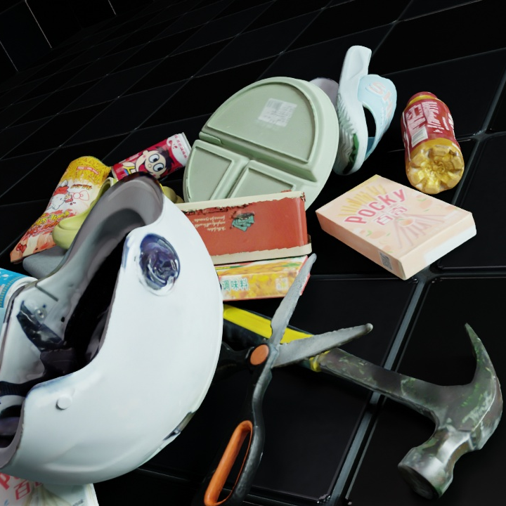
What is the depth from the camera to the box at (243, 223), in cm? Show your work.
Edges: (180, 210), (305, 197)
Actual size across the view ~ 13.3 cm
Size in pixels = sqrt((305 - 180)**2 + (210 - 197)**2) = 126 px
Focal length ~ 640 px
Depth = focal length * actual size / size in pixels = 640 * 13.3 / 126 = 67.6 cm
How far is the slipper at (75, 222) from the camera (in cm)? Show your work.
Edges: (52, 238), (173, 189)
Actual size across the view ~ 17.8 cm
Size in pixels = sqrt((173 - 52)**2 + (238 - 189)**2) = 131 px
Depth = focal length * actual size / size in pixels = 640 * 17.8 / 131 = 87.0 cm
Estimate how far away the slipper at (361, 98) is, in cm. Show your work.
Edges: (360, 45), (354, 172)
Actual size across the view ~ 16.3 cm
Size in pixels = sqrt((360 - 354)**2 + (172 - 45)**2) = 127 px
Depth = focal length * actual size / size in pixels = 640 * 16.3 / 127 = 82.1 cm
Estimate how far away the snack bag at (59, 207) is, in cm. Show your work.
Edges: (88, 155), (17, 262)
Actual size across the view ~ 21.1 cm
Size in pixels = sqrt((88 - 17)**2 + (262 - 155)**2) = 128 px
Depth = focal length * actual size / size in pixels = 640 * 21.1 / 128 = 105.5 cm
